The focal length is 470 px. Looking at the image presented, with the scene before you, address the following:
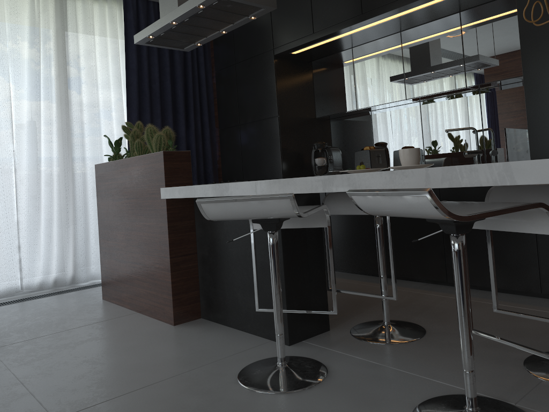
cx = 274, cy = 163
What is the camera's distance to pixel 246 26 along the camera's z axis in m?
4.49

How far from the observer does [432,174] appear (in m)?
1.36

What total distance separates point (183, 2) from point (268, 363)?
2303 millimetres

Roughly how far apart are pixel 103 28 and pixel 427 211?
12.6ft

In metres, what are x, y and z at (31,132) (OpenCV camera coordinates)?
(-1.96, -0.25, 3.82)

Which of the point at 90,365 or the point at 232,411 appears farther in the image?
the point at 90,365

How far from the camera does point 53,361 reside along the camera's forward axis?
2171 mm

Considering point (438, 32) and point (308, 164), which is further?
point (308, 164)

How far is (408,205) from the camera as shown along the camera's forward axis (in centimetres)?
126

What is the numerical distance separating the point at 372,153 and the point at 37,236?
2.75 meters

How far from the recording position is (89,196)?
4.12 m

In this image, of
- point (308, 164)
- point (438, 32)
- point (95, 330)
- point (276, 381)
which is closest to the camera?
point (276, 381)

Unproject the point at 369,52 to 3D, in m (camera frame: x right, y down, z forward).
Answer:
(0.80, -0.94, 4.01)

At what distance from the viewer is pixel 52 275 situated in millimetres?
3857

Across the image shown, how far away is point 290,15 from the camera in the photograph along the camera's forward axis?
159 inches

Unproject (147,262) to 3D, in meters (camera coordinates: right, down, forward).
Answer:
(-0.76, 0.59, 2.82)

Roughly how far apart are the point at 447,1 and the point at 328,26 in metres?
0.91

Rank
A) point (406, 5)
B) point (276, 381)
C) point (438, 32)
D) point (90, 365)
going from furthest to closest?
point (438, 32) > point (406, 5) > point (90, 365) > point (276, 381)

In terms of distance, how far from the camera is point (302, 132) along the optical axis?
172 inches

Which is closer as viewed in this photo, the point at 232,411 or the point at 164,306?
the point at 232,411

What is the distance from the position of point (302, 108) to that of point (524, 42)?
210 cm

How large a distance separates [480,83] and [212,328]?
240 centimetres

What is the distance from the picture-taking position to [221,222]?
8.32 ft
